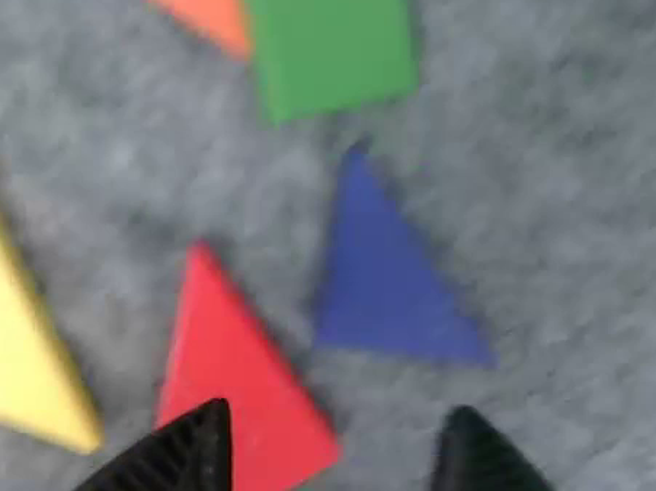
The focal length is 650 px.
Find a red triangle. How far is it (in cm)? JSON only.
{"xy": [224, 356], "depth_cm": 16.3}
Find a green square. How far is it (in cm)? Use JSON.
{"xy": [330, 26], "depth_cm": 13.9}
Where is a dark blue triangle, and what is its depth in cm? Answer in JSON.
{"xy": [386, 301], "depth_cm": 16.0}
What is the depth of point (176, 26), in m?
0.146
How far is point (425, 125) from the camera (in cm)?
15.7
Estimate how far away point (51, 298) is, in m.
0.161
